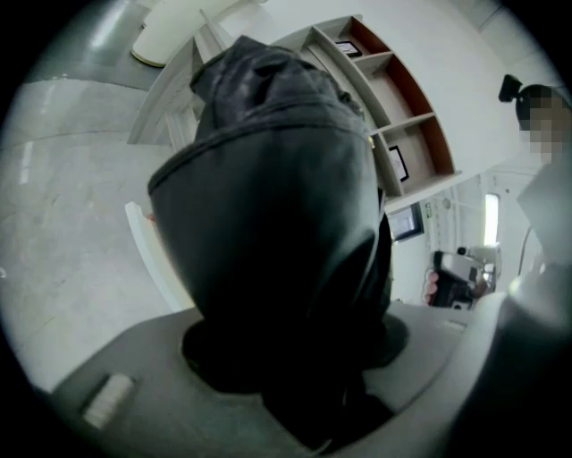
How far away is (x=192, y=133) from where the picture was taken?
53.4 cm

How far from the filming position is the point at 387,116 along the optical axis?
34.1cm

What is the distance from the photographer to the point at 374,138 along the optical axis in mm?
409

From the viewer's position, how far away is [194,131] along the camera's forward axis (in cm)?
54.6

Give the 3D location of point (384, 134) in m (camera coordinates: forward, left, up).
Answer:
(0.405, -0.372, 0.369)

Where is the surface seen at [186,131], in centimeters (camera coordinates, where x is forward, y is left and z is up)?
(50.1, 53.7, 49.4)

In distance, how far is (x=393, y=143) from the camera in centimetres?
45.4

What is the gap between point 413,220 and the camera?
9.240 feet

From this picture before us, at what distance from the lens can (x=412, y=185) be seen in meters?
0.480

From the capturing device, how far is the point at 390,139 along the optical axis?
45.2cm

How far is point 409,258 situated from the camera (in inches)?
94.98
